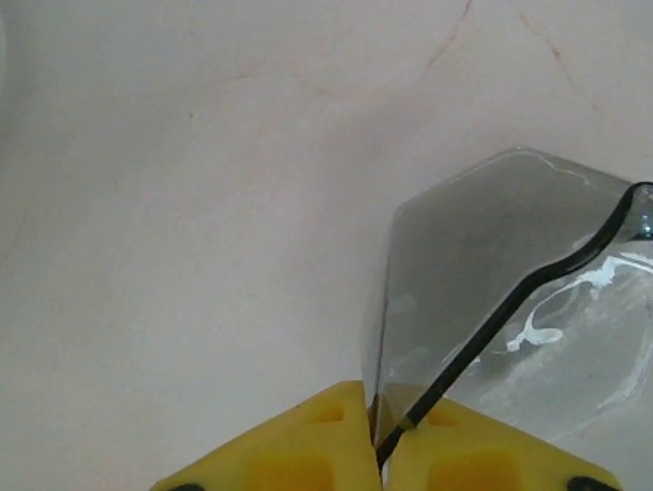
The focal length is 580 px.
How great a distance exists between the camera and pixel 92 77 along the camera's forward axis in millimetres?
197

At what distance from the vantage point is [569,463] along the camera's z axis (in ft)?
0.22

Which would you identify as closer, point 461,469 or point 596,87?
point 461,469

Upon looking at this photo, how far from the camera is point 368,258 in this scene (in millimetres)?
201

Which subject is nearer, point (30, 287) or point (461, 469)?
point (461, 469)

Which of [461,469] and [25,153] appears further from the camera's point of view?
[25,153]

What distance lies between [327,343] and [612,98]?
0.427 feet

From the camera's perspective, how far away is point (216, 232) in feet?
0.66

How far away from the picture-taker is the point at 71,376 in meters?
0.21

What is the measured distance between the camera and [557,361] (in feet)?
0.65

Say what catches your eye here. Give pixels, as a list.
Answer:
- grey glass cup (613, 339)

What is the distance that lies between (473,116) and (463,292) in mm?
60

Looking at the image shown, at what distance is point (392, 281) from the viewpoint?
0.660 feet

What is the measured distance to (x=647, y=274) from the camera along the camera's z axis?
0.20 metres

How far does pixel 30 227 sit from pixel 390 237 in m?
0.12

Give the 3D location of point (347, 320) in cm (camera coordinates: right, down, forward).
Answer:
(0.8, 2.6, 20.4)

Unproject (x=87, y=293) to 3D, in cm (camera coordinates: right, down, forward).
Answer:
(-8.1, 1.6, 20.7)

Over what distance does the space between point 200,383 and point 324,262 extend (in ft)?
0.20
